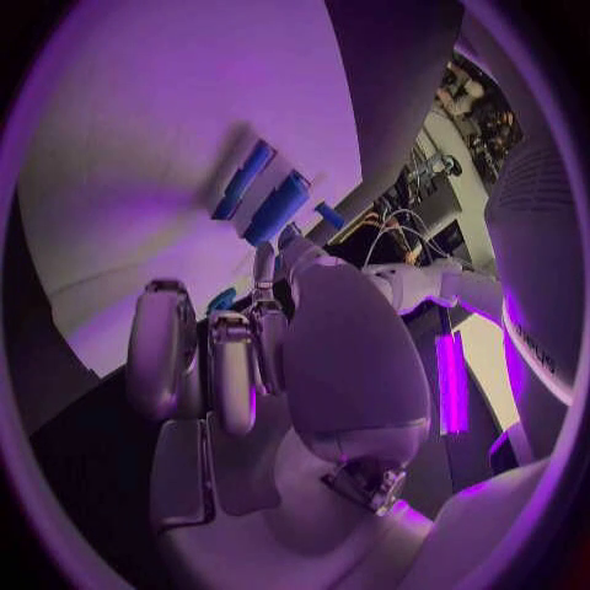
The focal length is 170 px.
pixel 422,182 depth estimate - 1.078 metres.
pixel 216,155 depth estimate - 0.076 metres.
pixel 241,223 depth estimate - 0.124 metres.
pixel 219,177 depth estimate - 0.090 metres.
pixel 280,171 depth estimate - 0.100 metres.
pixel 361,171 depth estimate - 0.240 metres.
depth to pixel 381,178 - 0.362 metres.
